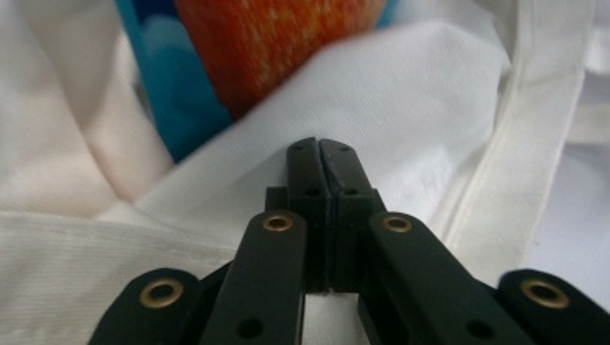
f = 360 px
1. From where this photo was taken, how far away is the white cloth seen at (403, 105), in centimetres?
About 13.7 cm.
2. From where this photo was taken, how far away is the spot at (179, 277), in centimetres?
About 6.4 cm.
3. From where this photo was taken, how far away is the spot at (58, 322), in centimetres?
About 9.7 cm.
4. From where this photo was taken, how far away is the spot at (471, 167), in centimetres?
About 17.3 cm.
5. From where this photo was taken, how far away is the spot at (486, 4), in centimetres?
About 20.9 cm.
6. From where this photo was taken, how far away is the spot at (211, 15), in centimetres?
About 9.4 cm.
